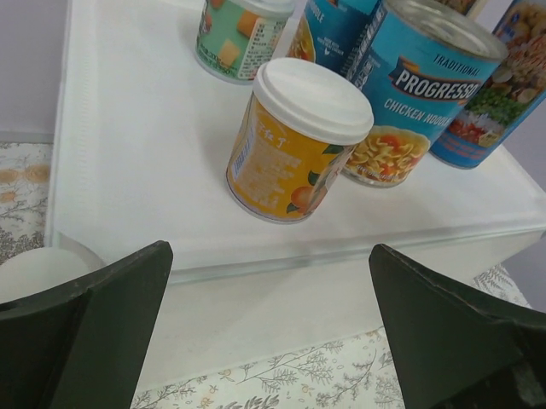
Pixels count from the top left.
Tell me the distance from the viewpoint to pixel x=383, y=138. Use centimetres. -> 22.6 cm
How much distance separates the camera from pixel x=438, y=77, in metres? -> 0.191 m
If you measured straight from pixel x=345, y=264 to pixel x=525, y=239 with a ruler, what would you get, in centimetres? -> 21.0 cm
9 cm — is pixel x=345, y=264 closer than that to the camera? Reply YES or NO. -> NO
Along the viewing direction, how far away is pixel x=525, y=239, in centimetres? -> 30.4 cm
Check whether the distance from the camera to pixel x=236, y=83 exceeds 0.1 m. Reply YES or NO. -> YES
